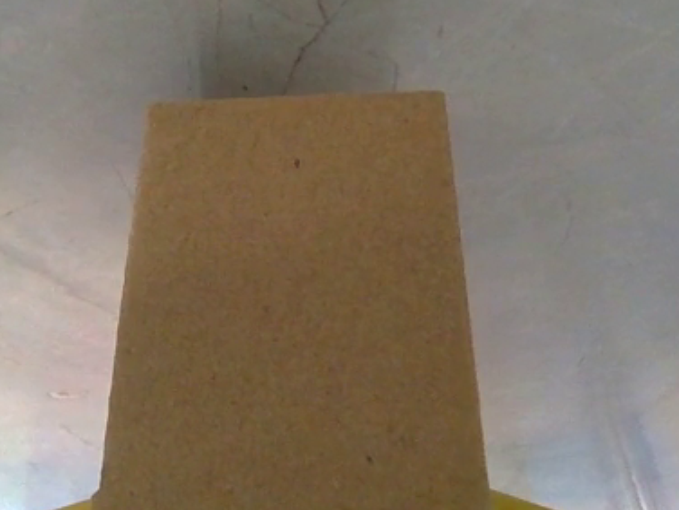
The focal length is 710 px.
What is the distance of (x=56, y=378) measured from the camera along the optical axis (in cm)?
20.7

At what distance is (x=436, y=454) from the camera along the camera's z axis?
7.3 centimetres

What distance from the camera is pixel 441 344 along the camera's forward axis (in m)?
0.078

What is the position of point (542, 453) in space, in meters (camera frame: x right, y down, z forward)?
(0.096, 0.094, 0.346)

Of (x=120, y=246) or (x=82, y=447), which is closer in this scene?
(x=120, y=246)

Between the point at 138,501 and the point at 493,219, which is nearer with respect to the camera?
the point at 138,501

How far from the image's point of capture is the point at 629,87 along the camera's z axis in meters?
0.124

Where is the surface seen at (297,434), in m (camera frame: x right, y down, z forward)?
(-0.004, 0.019, 0.073)

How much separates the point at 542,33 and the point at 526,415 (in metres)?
0.206

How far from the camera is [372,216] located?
8.5 centimetres

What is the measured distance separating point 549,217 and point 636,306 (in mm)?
64

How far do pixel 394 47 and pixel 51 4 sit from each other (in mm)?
50

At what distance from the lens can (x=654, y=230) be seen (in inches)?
6.64

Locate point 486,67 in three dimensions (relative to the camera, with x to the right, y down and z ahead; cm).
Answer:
(2.3, -3.0, 11.5)

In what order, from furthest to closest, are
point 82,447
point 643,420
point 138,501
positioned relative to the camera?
1. point 643,420
2. point 82,447
3. point 138,501

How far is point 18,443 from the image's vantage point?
25.7 centimetres

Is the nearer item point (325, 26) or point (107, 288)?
point (325, 26)

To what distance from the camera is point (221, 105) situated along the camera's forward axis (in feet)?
0.300

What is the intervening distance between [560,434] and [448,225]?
0.869 feet

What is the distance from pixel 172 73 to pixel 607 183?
9.1 centimetres

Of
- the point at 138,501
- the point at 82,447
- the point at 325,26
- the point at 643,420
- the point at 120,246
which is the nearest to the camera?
the point at 138,501

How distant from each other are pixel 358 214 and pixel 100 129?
0.180ft

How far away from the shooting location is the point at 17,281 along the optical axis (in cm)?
15.5
